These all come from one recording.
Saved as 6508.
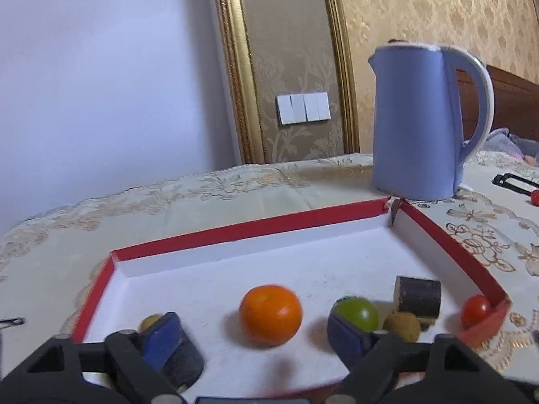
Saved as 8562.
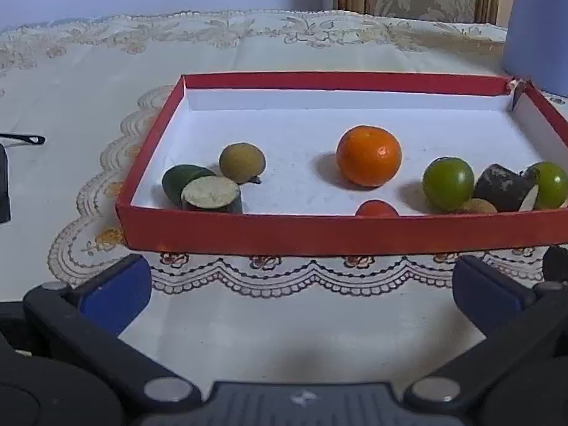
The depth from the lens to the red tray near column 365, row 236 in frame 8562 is 0.240 meters.
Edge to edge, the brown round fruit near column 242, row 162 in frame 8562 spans 0.031 meters.
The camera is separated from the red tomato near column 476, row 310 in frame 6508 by 0.162 meters.
